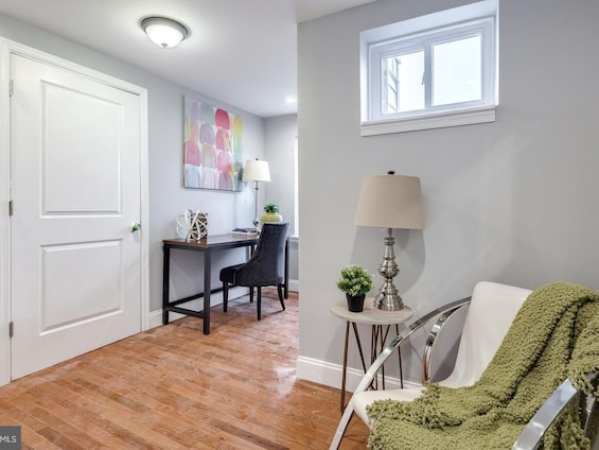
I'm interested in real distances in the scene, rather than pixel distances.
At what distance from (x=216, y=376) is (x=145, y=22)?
7.50 feet

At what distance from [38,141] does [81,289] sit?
41.5 inches

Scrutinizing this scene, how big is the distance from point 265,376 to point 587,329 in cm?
172

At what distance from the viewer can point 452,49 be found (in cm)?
200

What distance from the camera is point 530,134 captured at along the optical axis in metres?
1.68

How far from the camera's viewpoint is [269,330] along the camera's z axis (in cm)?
313

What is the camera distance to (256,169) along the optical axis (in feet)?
13.4

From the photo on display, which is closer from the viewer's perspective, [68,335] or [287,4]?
[287,4]

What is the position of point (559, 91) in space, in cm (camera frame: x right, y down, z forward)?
(117, -60, 163)

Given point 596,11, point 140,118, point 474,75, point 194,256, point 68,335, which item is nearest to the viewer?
point 596,11

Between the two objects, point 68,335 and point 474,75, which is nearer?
point 474,75

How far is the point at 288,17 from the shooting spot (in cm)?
218

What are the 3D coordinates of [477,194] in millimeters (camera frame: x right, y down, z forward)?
(885, -150, 1788)

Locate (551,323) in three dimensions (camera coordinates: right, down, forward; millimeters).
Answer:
(850, 331, 1220)

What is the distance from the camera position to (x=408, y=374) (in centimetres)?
196

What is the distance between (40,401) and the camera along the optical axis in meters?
1.91

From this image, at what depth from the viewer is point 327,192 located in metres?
2.15

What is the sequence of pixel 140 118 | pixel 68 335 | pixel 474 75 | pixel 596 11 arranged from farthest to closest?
1. pixel 140 118
2. pixel 68 335
3. pixel 474 75
4. pixel 596 11

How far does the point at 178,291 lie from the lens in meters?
3.35

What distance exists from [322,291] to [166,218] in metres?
1.81

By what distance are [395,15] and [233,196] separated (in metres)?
2.69

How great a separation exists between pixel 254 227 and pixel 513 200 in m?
3.20

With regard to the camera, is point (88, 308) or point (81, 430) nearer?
point (81, 430)
